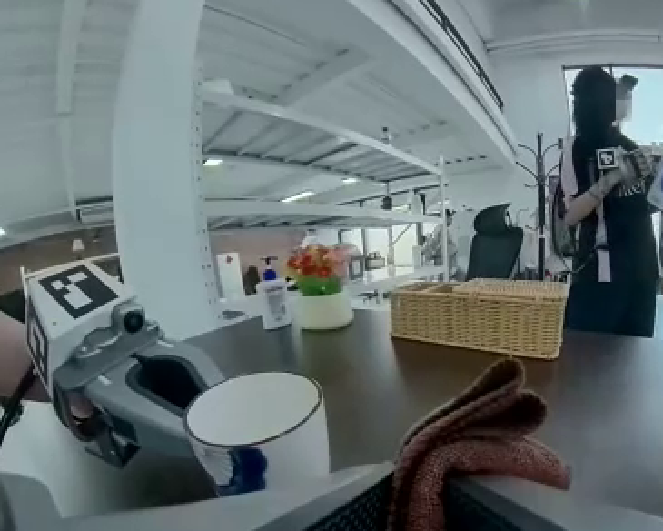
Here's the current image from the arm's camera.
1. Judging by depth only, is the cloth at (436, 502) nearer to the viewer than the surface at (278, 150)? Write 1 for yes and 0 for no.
1
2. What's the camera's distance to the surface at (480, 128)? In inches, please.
The surface at (480, 128) appears at a camera distance of 120.2 in.
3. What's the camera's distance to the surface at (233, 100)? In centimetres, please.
The surface at (233, 100) lies at roughly 108.8 cm from the camera.
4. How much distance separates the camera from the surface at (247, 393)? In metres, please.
Looking through the camera, the surface at (247, 393) is about 0.168 m away.
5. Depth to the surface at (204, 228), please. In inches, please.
The surface at (204, 228) has a depth from the camera of 37.7 in.
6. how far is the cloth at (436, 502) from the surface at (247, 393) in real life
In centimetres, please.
The distance separating the surface at (247, 393) and the cloth at (436, 502) is roughly 13.5 cm.
